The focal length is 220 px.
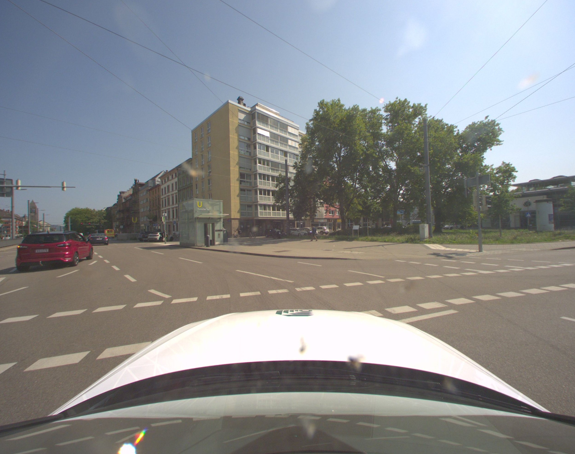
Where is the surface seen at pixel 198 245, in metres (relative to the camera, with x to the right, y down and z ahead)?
(-7.91, 1.62, 19.93)

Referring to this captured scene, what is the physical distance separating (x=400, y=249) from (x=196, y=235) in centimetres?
1620

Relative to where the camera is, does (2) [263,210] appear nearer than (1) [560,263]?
No

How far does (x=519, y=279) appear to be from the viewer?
571 centimetres

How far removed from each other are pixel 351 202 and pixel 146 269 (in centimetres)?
3200

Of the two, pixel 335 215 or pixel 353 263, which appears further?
pixel 335 215

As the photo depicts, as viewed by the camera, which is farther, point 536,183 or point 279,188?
point 536,183

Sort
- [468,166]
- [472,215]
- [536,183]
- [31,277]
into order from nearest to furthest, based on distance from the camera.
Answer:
1. [31,277]
2. [468,166]
3. [472,215]
4. [536,183]

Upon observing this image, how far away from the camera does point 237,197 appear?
37694mm

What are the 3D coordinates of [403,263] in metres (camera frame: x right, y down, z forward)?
(4.60, 1.45, 8.78)

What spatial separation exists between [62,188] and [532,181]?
80.9 meters

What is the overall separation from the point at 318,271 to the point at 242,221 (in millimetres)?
32286

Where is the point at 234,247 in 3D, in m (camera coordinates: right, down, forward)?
(-3.98, 1.55, 16.87)

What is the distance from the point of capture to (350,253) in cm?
1244

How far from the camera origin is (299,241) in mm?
21109

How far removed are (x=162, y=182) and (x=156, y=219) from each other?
11705 mm

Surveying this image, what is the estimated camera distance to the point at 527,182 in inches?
1947

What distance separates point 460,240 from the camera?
16.0 m

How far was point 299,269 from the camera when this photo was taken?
796 centimetres

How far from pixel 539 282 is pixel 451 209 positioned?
31.5 metres

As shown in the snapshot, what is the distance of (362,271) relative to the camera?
24.1 feet

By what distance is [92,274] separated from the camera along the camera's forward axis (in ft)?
25.7

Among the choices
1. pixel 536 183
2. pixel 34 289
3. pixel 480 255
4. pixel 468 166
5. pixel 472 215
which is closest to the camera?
pixel 34 289
